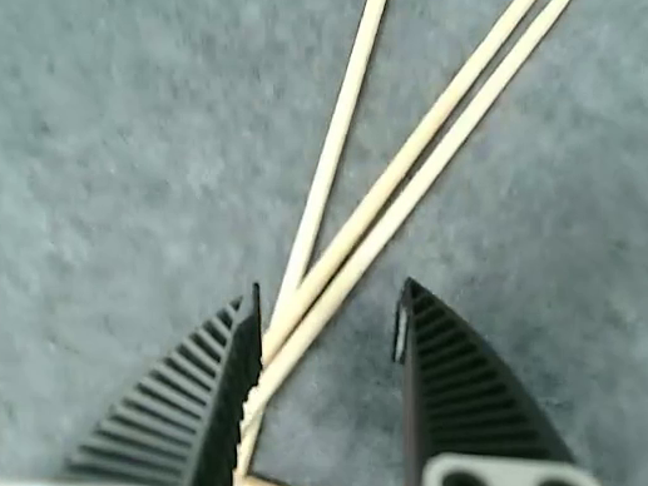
the point at [517, 371] depth value: 17.6 centimetres.
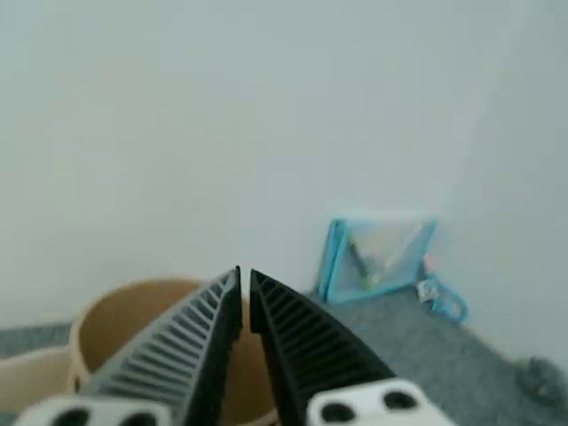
the point at [461, 262] depth value: 58.9 centimetres.
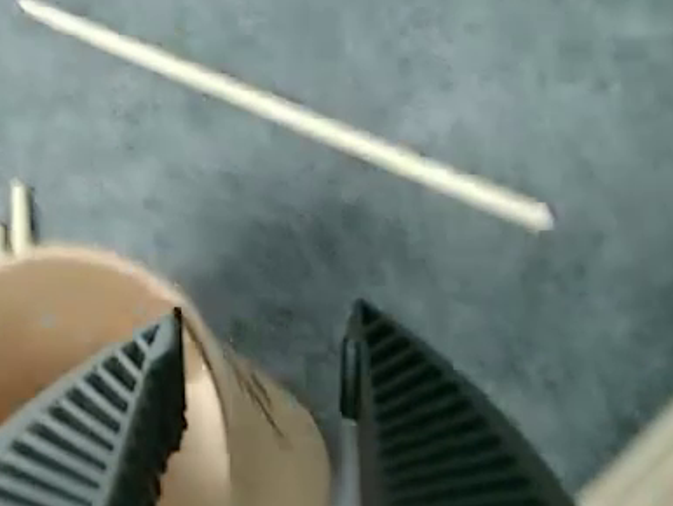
the point at [421, 232] depth value: 20.9 centimetres.
